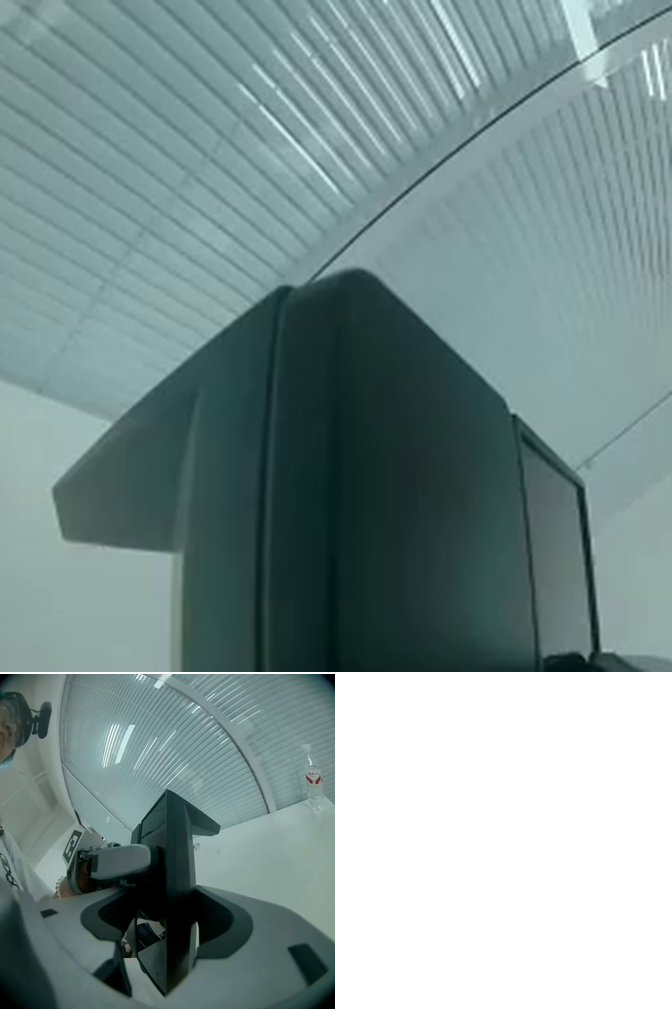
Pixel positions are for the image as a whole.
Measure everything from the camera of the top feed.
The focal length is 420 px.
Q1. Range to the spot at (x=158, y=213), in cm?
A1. Approximately 43.5 cm

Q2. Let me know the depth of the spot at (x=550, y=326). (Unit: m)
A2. Approximately 0.726 m

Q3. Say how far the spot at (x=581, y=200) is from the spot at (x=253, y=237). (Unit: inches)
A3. Approximately 18.3 in

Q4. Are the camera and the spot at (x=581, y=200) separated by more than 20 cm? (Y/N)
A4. Y

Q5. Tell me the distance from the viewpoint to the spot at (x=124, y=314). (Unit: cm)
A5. Approximately 48.0 cm

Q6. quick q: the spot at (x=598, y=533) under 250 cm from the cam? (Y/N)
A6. Y

